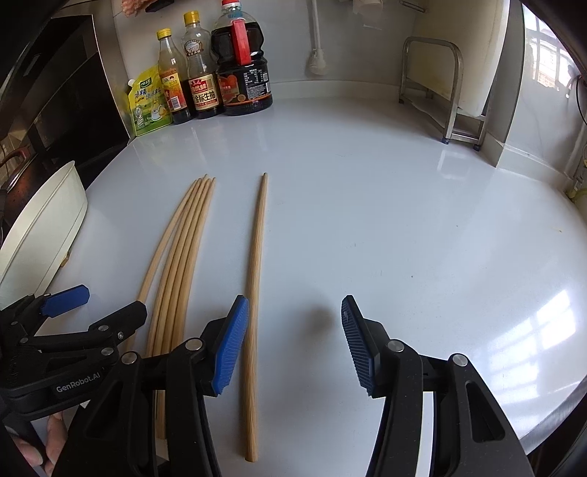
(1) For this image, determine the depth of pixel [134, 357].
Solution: The camera is 0.062 m from pixel [134, 357].
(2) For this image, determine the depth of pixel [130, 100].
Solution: The camera is 0.371 m from pixel [130, 100].
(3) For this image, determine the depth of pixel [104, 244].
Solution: The camera is 0.192 m from pixel [104, 244].
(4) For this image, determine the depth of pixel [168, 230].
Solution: The camera is 0.188 m from pixel [168, 230].
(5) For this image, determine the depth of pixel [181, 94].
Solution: The camera is 0.352 m from pixel [181, 94].
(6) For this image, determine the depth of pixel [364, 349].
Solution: The camera is 0.078 m from pixel [364, 349].
